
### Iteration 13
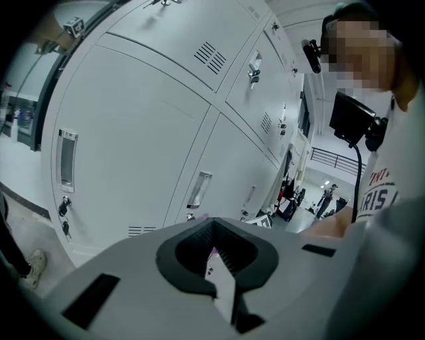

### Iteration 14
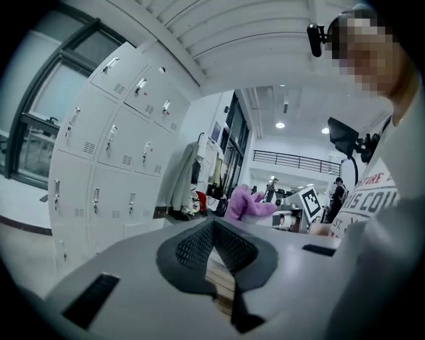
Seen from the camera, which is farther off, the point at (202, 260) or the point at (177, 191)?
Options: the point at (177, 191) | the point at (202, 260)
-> the point at (177, 191)
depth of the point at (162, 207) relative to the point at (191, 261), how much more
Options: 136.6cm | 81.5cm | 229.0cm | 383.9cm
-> 136.6cm
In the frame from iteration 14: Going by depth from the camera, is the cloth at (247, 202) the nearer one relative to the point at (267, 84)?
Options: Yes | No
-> Yes
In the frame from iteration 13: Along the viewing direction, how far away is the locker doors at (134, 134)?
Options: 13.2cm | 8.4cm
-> 13.2cm
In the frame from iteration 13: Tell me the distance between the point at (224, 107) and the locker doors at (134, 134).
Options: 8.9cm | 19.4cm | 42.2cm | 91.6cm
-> 19.4cm
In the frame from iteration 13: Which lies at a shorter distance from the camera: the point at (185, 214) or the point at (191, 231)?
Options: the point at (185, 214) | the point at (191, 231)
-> the point at (191, 231)
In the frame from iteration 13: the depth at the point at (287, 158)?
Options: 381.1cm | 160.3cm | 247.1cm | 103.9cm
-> 103.9cm
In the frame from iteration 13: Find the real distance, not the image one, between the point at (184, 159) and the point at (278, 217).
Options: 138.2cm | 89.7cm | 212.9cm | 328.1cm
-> 212.9cm
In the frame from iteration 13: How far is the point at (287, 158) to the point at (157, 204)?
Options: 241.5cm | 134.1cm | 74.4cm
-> 134.1cm
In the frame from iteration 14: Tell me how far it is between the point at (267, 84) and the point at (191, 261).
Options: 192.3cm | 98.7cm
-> 192.3cm
